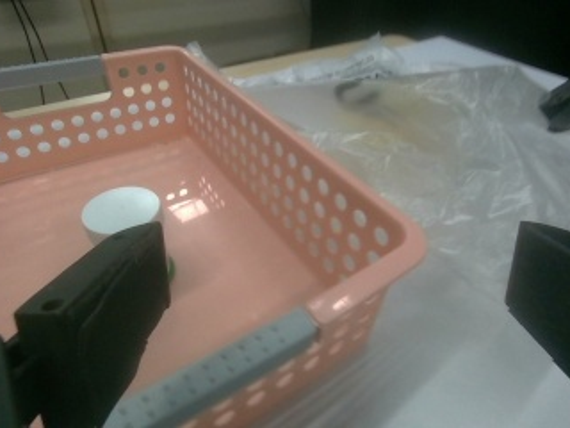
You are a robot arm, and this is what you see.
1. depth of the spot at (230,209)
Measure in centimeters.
~29.7 cm.
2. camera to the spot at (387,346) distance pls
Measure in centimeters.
~21.6 cm.
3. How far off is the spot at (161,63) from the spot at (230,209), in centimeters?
~15.2 cm.
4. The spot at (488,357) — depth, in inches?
~8.3 in.
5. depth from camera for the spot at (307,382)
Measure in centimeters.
~19.6 cm.
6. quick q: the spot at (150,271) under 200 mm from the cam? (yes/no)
Yes.
